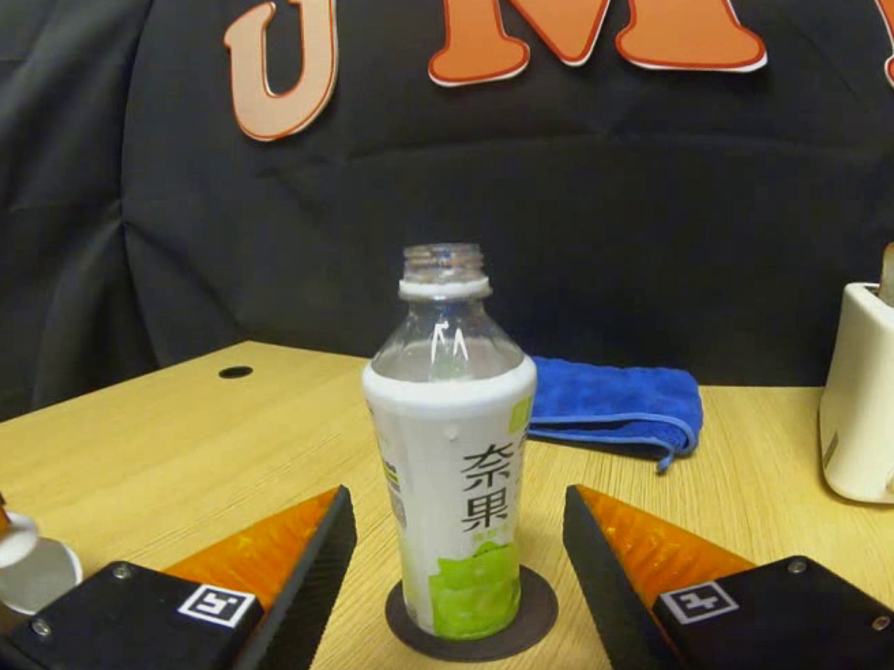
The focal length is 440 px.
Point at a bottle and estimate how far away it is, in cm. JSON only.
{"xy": [450, 448], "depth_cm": 11.8}
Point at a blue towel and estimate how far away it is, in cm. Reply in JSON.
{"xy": [620, 405], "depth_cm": 34.0}
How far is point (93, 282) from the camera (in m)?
0.670
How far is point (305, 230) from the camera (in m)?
0.564
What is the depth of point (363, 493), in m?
0.286
